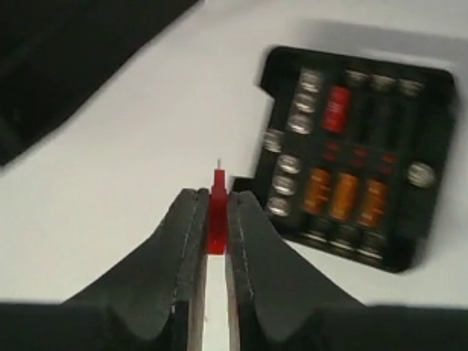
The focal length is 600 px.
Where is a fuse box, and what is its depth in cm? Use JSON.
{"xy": [359, 155], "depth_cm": 26.0}
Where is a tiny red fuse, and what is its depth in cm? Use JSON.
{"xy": [219, 207], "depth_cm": 12.9}
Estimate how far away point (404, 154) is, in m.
0.252
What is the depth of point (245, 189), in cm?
28.9
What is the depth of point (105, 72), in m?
0.184
